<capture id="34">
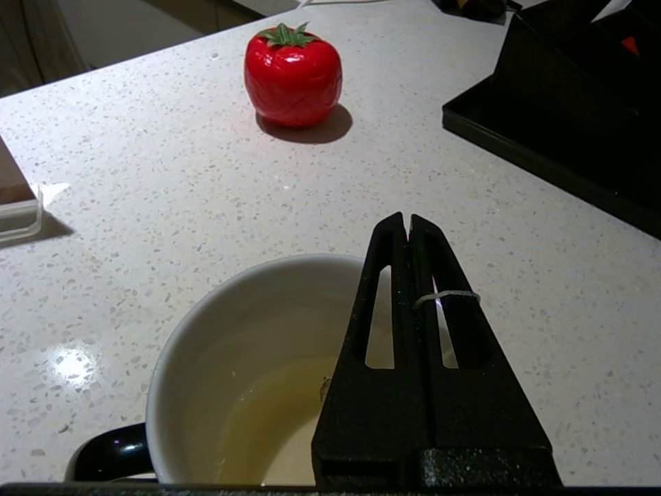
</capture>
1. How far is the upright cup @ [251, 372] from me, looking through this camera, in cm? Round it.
15 centimetres
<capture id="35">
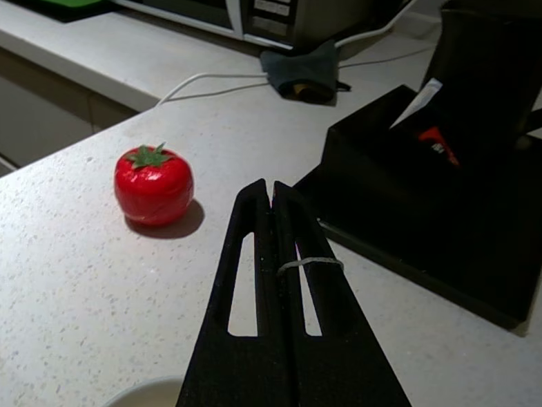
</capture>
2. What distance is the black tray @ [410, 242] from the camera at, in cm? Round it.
43 centimetres
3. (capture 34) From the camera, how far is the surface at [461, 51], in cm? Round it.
49 centimetres
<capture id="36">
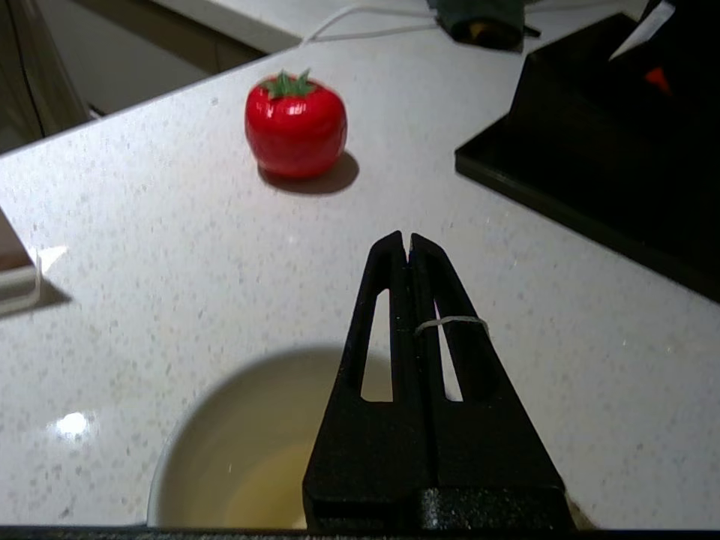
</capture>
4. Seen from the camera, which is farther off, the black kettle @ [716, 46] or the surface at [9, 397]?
the black kettle @ [716, 46]
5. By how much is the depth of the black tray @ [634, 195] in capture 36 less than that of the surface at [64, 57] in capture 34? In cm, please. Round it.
92 centimetres
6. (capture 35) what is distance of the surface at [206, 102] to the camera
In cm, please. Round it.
65 centimetres
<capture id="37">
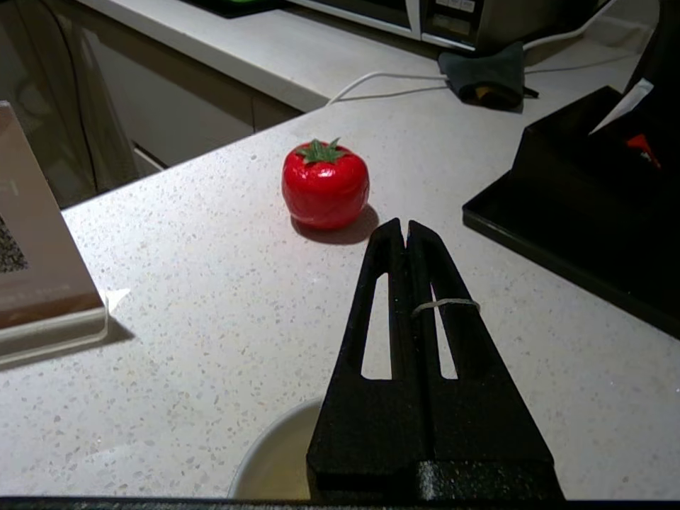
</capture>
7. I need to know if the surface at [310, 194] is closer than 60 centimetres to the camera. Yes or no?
yes
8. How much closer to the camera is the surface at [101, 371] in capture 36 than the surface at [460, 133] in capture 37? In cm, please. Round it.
30 centimetres
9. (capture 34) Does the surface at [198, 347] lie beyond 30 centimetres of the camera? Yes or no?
no
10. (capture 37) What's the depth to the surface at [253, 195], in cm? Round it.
45 centimetres
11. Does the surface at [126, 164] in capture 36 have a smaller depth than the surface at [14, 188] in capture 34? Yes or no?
no
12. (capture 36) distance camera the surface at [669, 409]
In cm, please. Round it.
26 centimetres
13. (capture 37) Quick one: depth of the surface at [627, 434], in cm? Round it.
27 centimetres
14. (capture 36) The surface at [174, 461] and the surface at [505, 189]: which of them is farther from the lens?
the surface at [505, 189]
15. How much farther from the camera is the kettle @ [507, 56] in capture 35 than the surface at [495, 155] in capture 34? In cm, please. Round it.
12 centimetres
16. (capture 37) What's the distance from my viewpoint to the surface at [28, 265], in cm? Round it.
29 centimetres
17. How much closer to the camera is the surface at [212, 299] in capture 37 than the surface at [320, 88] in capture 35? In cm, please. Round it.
31 centimetres
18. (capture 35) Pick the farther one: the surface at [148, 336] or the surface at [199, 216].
the surface at [199, 216]
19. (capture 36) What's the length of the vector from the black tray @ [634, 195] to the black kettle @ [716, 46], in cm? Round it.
19 centimetres
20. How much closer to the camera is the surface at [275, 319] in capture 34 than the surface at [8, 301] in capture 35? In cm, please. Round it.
19 centimetres
